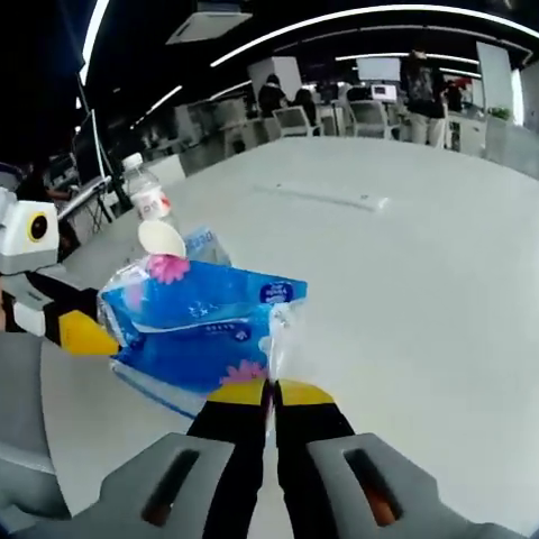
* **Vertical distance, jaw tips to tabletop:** 5.3 cm
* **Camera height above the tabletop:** 17.7 cm
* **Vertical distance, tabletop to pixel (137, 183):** 13.1 cm
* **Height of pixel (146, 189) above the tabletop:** 11.7 cm
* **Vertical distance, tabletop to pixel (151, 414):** 0.0 cm
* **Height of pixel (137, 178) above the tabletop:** 13.9 cm
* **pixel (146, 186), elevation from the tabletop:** 12.1 cm
